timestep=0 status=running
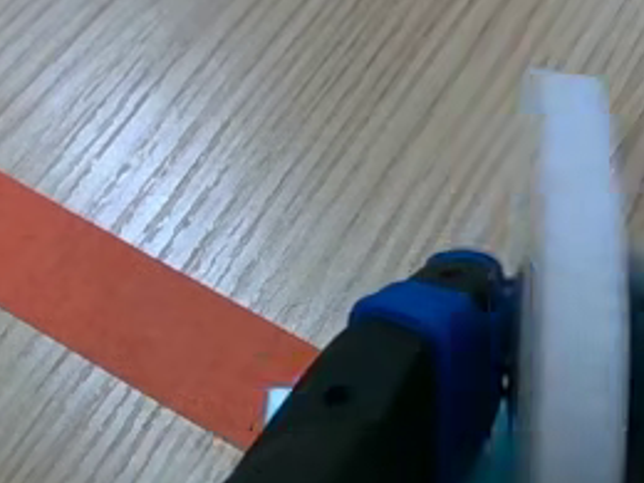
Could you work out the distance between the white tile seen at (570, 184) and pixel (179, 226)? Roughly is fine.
8 centimeters
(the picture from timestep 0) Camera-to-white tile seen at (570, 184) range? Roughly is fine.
12 centimeters
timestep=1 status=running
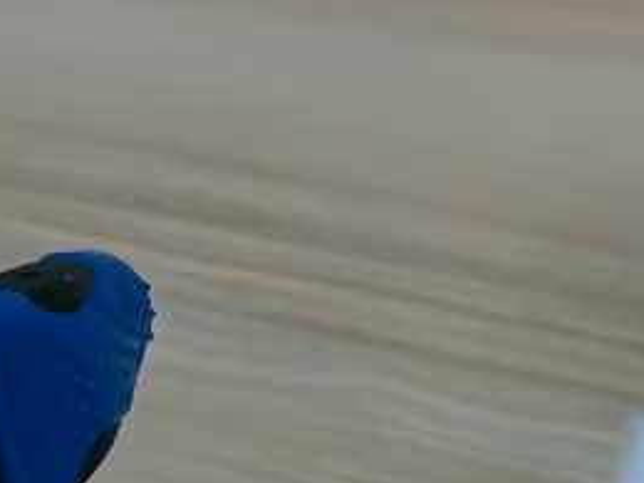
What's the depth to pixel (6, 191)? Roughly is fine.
27 centimeters
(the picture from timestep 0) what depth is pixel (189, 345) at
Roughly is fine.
16 centimeters
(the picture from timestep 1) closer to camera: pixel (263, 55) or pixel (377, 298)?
Pixel (377, 298)
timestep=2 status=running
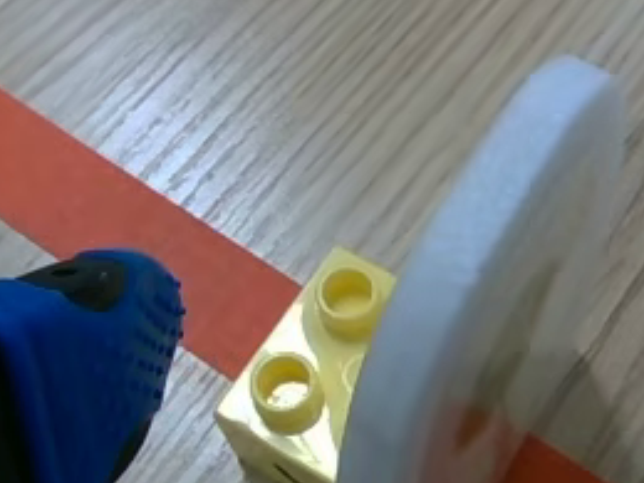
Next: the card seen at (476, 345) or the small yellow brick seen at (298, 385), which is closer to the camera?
The card
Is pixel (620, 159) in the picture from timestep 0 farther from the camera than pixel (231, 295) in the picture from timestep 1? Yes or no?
No
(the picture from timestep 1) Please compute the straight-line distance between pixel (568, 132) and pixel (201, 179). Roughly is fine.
9 centimeters
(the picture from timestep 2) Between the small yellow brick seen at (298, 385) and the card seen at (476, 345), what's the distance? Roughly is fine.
5 centimeters
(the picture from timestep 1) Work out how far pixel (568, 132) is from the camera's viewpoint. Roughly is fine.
24 centimeters
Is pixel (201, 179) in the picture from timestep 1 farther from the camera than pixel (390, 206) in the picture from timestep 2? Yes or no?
Yes
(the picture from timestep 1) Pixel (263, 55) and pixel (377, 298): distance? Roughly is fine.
8 centimeters
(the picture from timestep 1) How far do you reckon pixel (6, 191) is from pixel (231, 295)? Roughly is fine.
7 centimeters
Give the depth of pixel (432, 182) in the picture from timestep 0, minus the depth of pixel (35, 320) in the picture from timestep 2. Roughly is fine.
8 centimeters
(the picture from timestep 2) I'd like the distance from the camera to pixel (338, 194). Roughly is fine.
17 centimeters
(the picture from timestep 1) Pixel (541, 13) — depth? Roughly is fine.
25 centimeters
